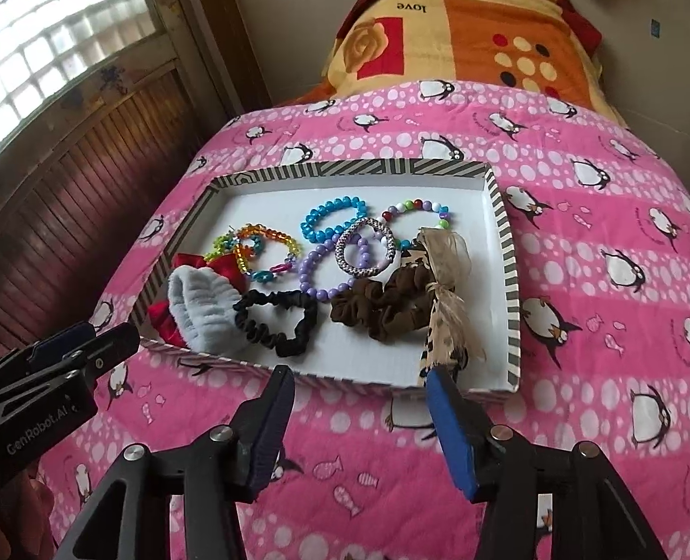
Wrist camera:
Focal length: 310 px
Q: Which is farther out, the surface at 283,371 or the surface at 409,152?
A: surface at 409,152
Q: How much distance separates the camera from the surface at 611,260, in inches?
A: 8.4
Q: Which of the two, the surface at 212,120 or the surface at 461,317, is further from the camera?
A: surface at 212,120
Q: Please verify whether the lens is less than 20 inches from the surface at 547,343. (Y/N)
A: Y.
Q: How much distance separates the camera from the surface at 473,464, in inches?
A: 2.5
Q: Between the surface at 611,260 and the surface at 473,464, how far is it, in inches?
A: 11.0
